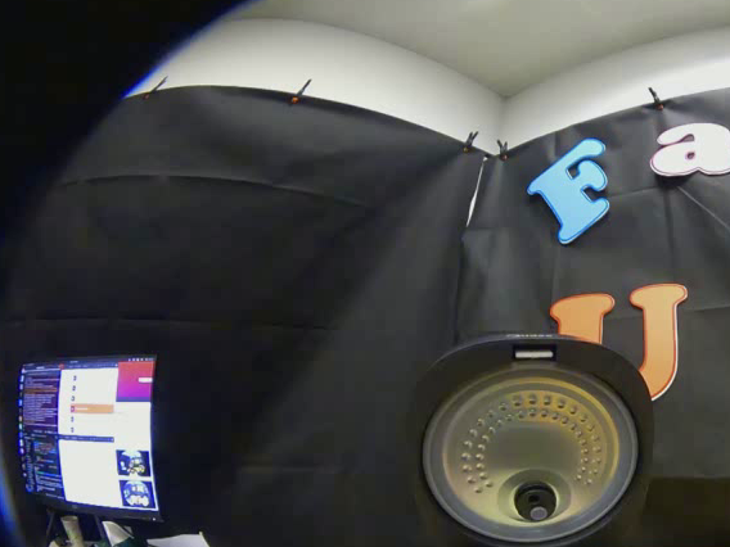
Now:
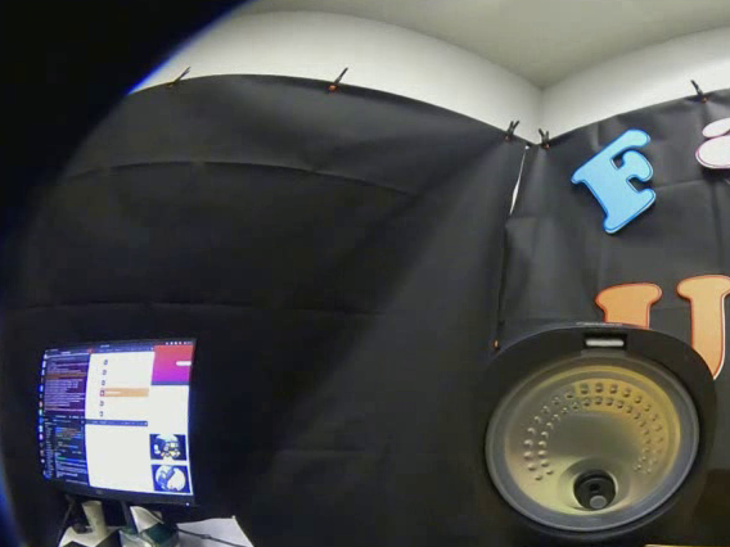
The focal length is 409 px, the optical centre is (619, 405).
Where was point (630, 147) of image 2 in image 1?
[585, 156]
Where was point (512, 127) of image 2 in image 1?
[470, 138]
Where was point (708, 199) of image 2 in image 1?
[662, 207]
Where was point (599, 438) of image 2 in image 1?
[537, 449]
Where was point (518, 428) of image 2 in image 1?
[455, 441]
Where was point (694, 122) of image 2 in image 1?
[650, 130]
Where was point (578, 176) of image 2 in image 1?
[534, 187]
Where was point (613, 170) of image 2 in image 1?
[568, 180]
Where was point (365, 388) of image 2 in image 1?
[324, 402]
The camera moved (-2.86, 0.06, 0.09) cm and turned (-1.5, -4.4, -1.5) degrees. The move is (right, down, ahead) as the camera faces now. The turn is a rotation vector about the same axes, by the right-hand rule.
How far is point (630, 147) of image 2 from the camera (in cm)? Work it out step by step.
Match in image 1: (585, 156)
Lens distortion: too large to triangulate
Depth by eye ≈ 84.7 cm
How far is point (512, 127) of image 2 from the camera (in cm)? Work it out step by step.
Match in image 1: (470, 138)
Lens distortion: too large to triangulate
Depth by eye ≈ 91.1 cm
